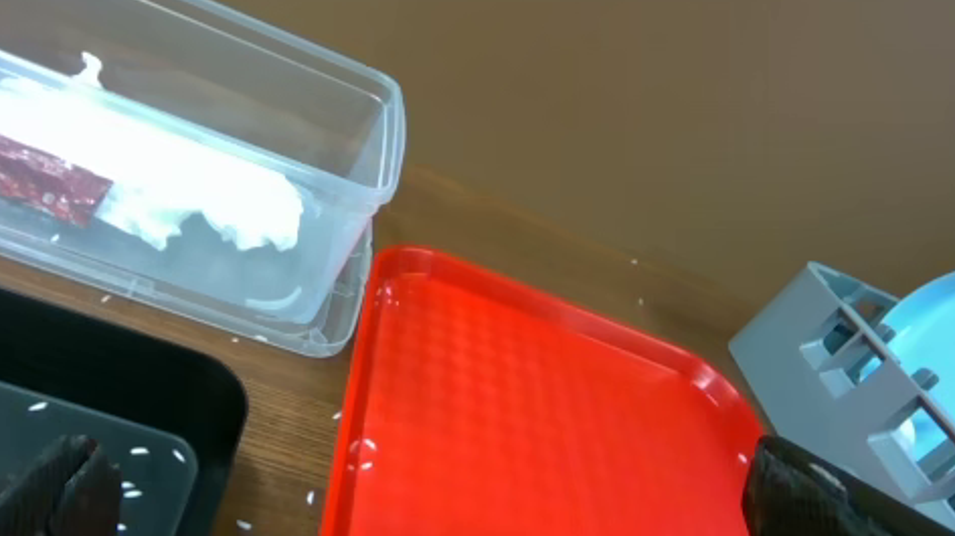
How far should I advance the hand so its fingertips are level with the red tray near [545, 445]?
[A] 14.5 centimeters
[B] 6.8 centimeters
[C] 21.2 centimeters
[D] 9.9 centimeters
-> C
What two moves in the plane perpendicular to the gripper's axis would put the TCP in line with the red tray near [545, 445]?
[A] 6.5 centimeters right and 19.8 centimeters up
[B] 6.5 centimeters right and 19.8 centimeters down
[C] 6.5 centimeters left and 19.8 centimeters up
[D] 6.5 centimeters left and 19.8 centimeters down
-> B
